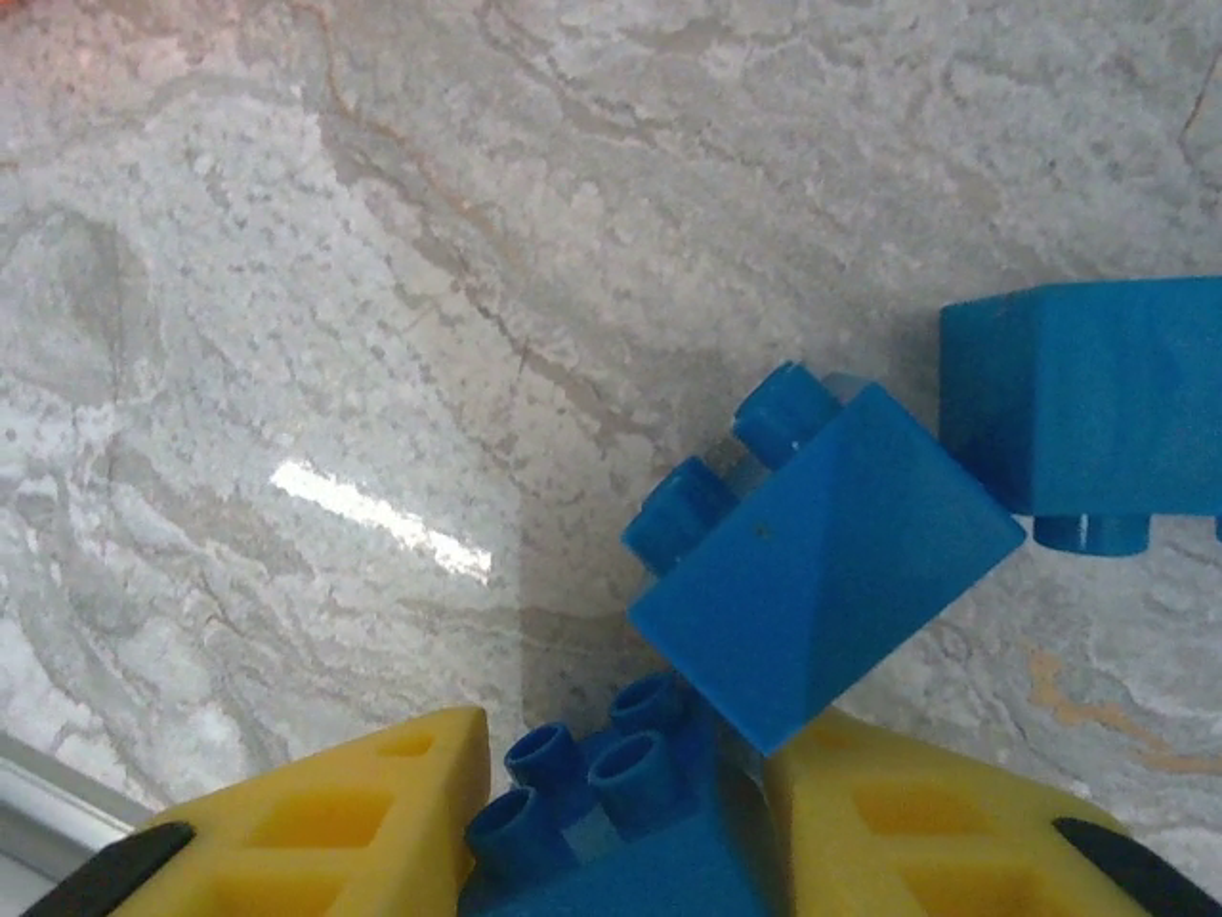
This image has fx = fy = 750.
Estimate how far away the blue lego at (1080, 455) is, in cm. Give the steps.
True size ≈ 2.4 cm
Edge pixels: (1080, 283), (1080, 553)
Size in the image = 553 - 283 = 270 px
Depth = focal length * true size / size in the image = 750 * 2.4 / 270 = 6.7 cm
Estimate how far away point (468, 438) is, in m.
0.104
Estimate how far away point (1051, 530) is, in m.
0.068
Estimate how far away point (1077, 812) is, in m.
0.063
